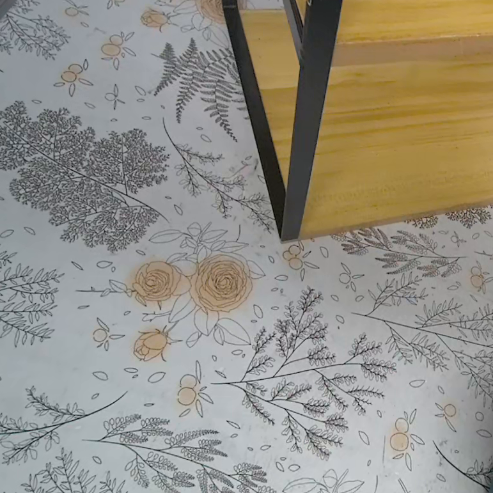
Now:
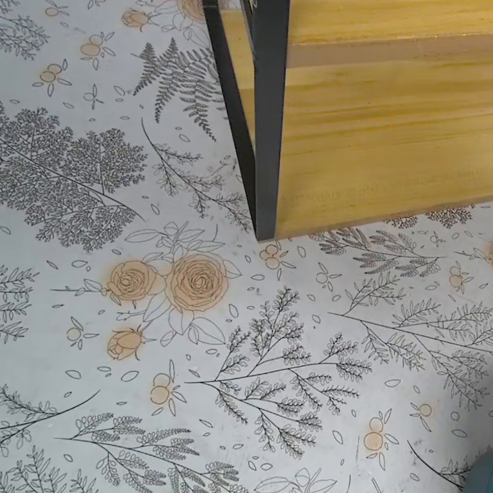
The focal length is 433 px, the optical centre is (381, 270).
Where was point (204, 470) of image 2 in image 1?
[233, 472]
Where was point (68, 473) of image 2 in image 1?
[97, 475]
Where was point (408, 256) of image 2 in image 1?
[429, 256]
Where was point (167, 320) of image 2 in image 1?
[192, 321]
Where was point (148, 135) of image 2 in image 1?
[170, 135]
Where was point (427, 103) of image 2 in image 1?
[445, 103]
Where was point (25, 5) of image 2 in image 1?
[45, 5]
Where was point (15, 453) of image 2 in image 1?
[44, 455]
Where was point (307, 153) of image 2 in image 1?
[328, 153]
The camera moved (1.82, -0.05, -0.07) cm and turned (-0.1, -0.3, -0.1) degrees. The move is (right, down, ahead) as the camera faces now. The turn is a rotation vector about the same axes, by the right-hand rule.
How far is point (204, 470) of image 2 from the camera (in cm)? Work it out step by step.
Same point in image 1: (233, 472)
Lens distortion: small, but non-square pixels can throw off triangulation
Depth by eye ~ 25.7 cm
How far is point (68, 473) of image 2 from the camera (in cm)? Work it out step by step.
Same point in image 1: (97, 475)
Lens distortion: small, but non-square pixels can throw off triangulation
Depth by eye ~ 24.1 cm
